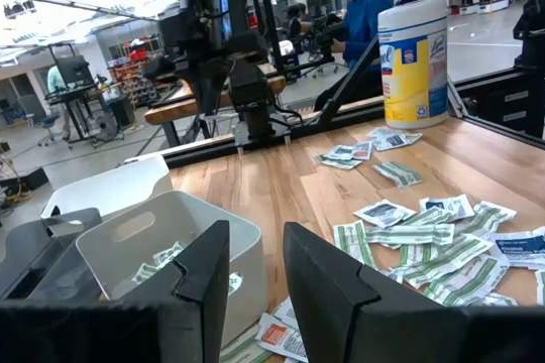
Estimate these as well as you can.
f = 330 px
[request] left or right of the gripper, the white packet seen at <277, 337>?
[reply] right
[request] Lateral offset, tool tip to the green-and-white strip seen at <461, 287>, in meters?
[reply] right by 0.174 m
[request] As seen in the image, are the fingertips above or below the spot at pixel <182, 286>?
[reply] above
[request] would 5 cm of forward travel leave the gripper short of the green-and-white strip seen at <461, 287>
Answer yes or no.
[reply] yes
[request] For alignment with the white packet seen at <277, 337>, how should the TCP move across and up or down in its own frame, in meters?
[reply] right by 0.026 m and down by 0.151 m
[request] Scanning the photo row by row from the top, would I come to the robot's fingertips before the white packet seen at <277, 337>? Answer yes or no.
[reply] yes
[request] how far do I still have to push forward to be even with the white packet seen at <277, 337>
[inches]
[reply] 4.3 in
